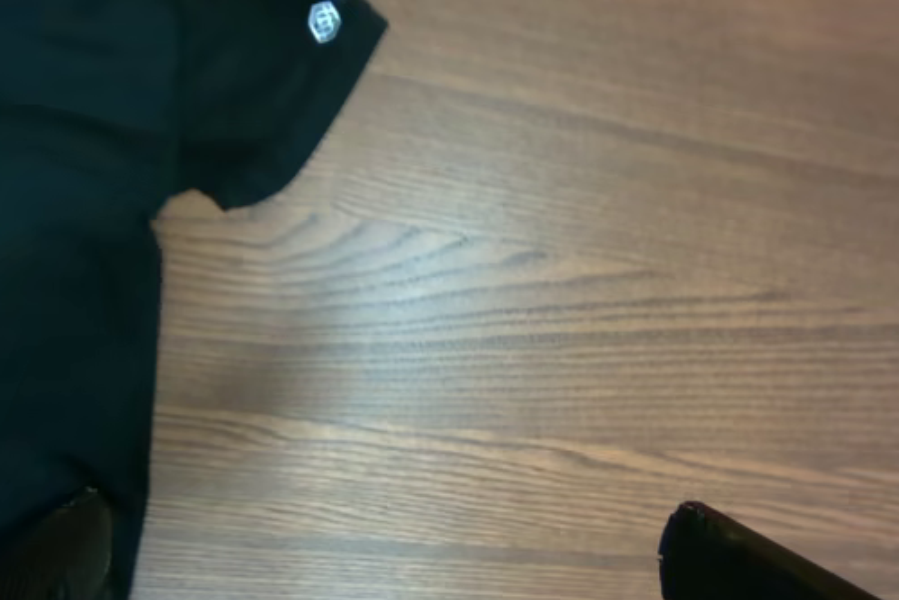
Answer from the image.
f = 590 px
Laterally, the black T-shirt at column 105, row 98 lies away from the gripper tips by 146 millimetres to the left.
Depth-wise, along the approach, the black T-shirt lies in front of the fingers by 245 millimetres.
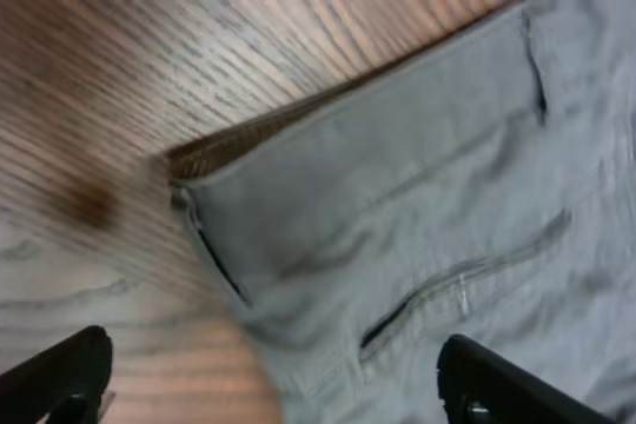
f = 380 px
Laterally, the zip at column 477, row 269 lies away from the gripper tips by 100 millimetres to the right.
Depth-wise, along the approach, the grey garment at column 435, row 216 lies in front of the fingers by 78 millimetres.
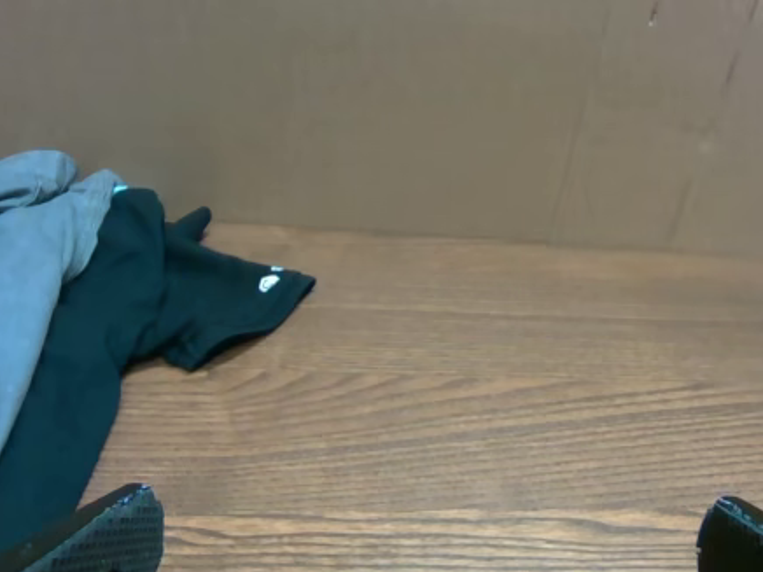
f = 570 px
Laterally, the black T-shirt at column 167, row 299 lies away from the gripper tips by 204 millimetres to the left.
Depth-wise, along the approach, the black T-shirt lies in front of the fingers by 319 millimetres.
